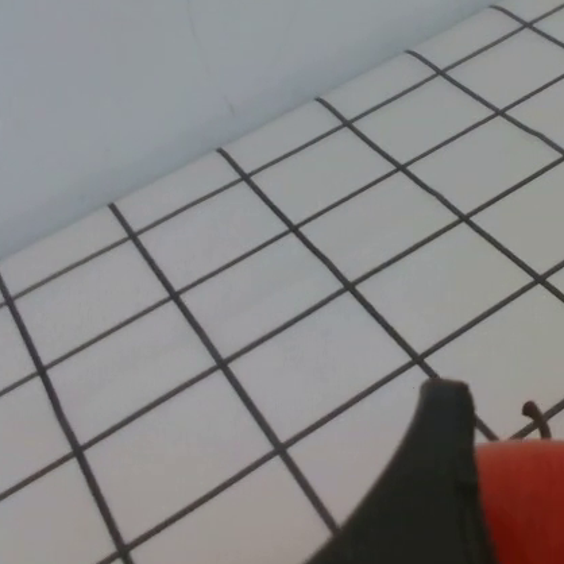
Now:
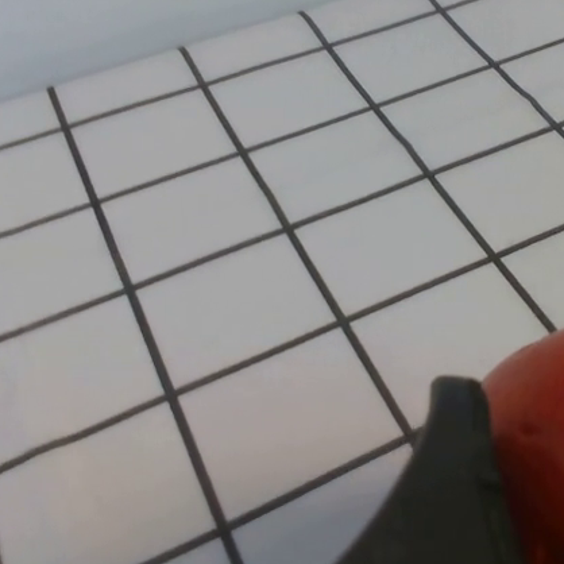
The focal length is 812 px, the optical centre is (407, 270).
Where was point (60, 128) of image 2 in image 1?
[4, 303]
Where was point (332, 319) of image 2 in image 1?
[270, 446]
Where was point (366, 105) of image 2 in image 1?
[286, 228]
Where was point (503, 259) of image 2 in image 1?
[425, 359]
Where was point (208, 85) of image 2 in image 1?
[137, 235]
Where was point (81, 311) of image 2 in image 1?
[35, 481]
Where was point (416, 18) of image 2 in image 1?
[325, 134]
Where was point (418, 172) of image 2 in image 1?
[339, 285]
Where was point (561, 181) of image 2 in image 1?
[473, 271]
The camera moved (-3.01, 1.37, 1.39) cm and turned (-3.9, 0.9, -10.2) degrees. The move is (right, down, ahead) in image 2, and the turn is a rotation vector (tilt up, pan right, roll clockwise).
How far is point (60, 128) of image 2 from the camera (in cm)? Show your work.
Match in image 1: (4, 303)
Lens distortion: small
With the camera's turn undone = (4, 303) rotated by (3.9, -0.9, 10.2) degrees = (-8, 174)
Disparity in x = -8 − 60 = -68 px
Pixels from centre = -8 − 407 = -415 px
Depth = (focal length × move right − pixels from centre × move ahead) / disparity = (812 × (-3.01) − (-415) × 1.39) / (-68) = (-2444.12 − (-576.85)) / (-68) = -1867.27 / (-68) = 27.5 cm
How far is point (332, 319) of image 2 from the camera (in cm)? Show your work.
Match in image 1: (270, 446)
Lens distortion: small
With the camera's turn undone = (270, 446) rotated by (3.9, -0.9, 10.2) degrees = (235, 362)
Disparity in x = 235 − 332 = -97 px
Pixels from centre = 235 − 407 = -172 px
Depth = (focal length × move right − pixels from centre × move ahead) / disparity = (812 × (-3.01) − (-172) × 1.39) / (-97) = (-2444.12 − (-239.08)) / (-97) = -2205.04 / (-97) = 22.7 cm
